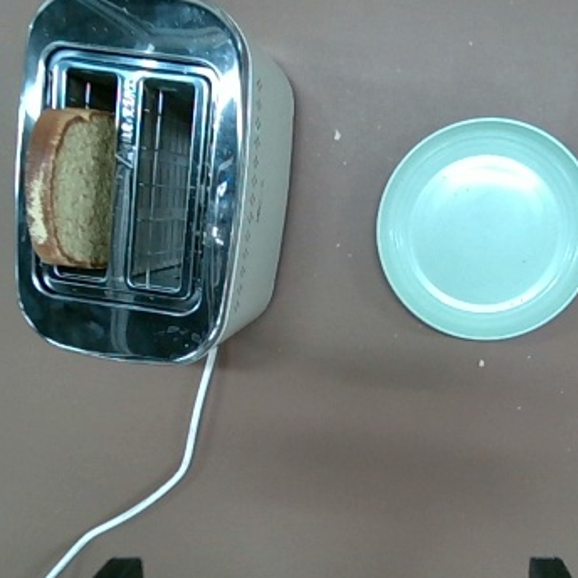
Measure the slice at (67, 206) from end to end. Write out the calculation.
True span ≈ 9.9 cm
Edges: (64, 265), (73, 109)
Apparent span = √((73 − 64)² + (265 − 109)²) = 156 px
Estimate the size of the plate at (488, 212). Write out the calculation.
True span ≈ 19.8 cm
Edges: (409, 308), (567, 150)
Apparent span = √((567 − 409)² + (308 − 150)²) = 223 px
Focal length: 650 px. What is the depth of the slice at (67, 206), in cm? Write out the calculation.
Distance from the camera = focal length × true span / apparent span = 650 × 9.9 / 156 = 41.2 cm
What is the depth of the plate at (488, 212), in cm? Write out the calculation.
Distance from the camera = focal length × true span / apparent span = 650 × 19.8 / 223 = 57.7 cm
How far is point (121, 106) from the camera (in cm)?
42.4
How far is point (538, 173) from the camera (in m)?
0.586
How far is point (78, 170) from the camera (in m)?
0.416
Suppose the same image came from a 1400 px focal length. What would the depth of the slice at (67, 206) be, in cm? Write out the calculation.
Distance from the camera = focal length × true span / apparent span = 1400 × 9.9 / 156 = 88.8 cm
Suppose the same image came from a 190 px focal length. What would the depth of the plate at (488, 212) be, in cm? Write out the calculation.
Distance from the camera = focal length × true span / apparent span = 190 × 19.8 / 223 = 16.9 cm
